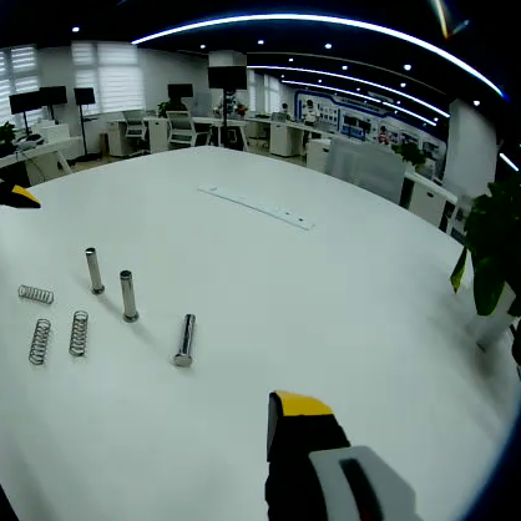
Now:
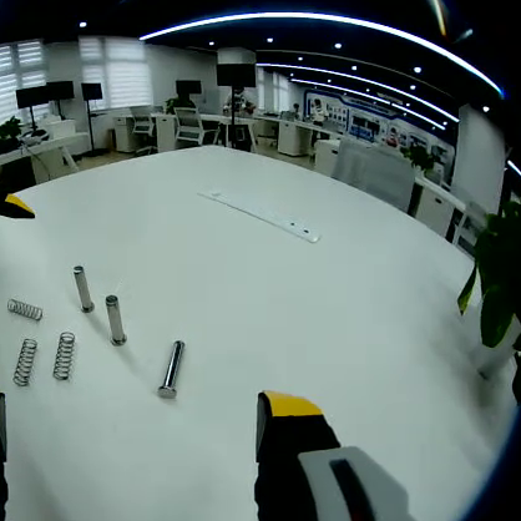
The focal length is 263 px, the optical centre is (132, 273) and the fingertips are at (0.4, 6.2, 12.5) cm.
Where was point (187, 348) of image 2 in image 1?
[198, 321]
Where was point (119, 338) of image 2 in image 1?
[131, 315]
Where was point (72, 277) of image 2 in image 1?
[84, 258]
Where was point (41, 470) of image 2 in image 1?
[60, 447]
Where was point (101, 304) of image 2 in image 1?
[113, 283]
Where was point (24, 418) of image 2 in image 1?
[41, 396]
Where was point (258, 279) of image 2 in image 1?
[260, 262]
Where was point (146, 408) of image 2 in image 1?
[162, 378]
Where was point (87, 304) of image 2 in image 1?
[98, 286]
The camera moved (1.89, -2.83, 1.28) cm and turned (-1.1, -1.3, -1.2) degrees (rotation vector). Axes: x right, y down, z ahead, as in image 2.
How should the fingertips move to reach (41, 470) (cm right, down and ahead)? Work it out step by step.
Same point in image 1: (60, 447)
Lens distortion: too large to triangulate
Estimated depth ≈ 16.1 cm
Right of the camera ≈ -7.4 cm
Down from the camera ≈ 16.2 cm
Offset = (right, down, depth) - fingertips = (-7.4, 16.2, 16.1) - (0.4, 6.2, 12.5) = (-7.8, 10.0, 3.6) cm
Would closing now pinch that exact spot? no
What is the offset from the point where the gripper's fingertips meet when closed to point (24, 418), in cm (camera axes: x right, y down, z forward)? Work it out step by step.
Same point in image 1: (41, 396)
Lens distortion: too large to triangulate
Estimated depth ≈ 20.1 cm
Right of the camera ≈ -10.0 cm
Down from the camera ≈ 13.4 cm
Offset = (right, down, depth) - fingertips = (-10.0, 13.4, 20.1) - (0.4, 6.2, 12.5) = (-10.4, 7.2, 7.6) cm
Would closing now pinch that exact spot? no
